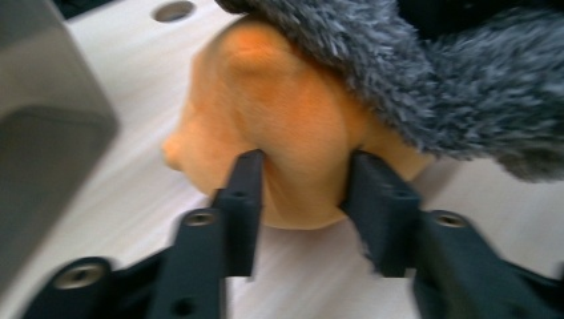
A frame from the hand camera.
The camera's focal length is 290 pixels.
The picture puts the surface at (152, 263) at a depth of 7 centimetres.
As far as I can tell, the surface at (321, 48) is 9 centimetres from the camera.
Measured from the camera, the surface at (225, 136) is 11 centimetres away.
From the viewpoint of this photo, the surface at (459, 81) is 7 centimetres away.
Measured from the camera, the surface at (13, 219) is 16 centimetres away.
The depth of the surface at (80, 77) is 19 centimetres.
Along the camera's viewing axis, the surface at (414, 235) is 7 centimetres out.
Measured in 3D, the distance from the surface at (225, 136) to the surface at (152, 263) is 5 centimetres.
